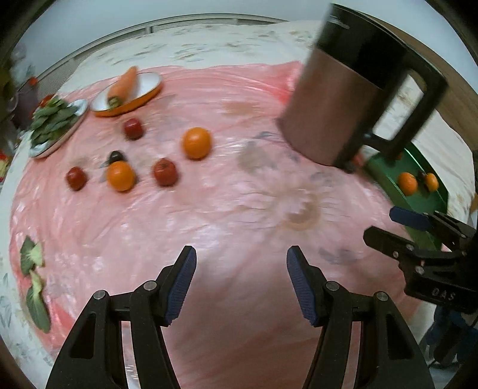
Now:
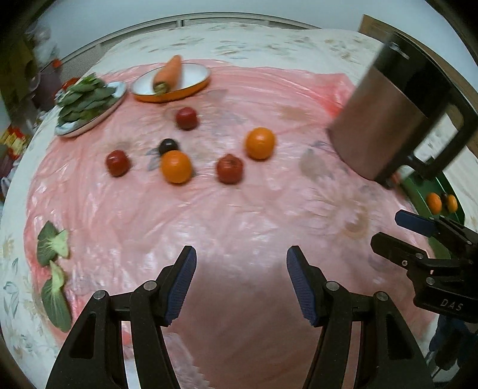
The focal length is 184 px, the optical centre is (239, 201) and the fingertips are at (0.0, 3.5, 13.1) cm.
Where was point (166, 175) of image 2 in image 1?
[113, 185]
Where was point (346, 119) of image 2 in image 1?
[295, 105]
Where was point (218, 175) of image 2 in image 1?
[156, 179]
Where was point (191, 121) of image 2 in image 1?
[137, 131]
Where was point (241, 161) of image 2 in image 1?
[174, 163]
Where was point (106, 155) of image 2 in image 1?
[66, 172]
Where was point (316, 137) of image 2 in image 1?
[262, 128]
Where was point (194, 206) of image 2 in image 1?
[134, 210]
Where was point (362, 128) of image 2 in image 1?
[312, 112]
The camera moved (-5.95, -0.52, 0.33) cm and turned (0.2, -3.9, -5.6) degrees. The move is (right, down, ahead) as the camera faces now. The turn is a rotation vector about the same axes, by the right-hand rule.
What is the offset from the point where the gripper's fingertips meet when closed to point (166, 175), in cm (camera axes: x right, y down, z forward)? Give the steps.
Same point in image 1: (113, 185)
Lens distortion: too large to triangulate
Depth by eye ≈ 18.9 cm
Right of the camera ≈ -8.0 cm
Down from the camera ≈ -2.9 cm
Offset = (right, down, depth) - fingertips = (-8.0, -2.9, 18.9) - (0.0, 3.5, 13.1) = (-8.0, -6.4, 5.8) cm
Would the fingertips close on that exact spot? no
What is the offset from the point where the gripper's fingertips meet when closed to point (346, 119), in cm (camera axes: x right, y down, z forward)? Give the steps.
Same point in image 1: (295, 105)
Lens distortion: too large to triangulate
Depth by eye ≈ 23.7 cm
Right of the camera ≈ 17.2 cm
Down from the camera ≈ -13.2 cm
Offset = (right, down, depth) - fingertips = (17.2, -13.2, 23.7) - (0.0, 3.5, 13.1) = (17.2, -16.7, 10.6) cm
Would the fingertips close on that exact spot? no
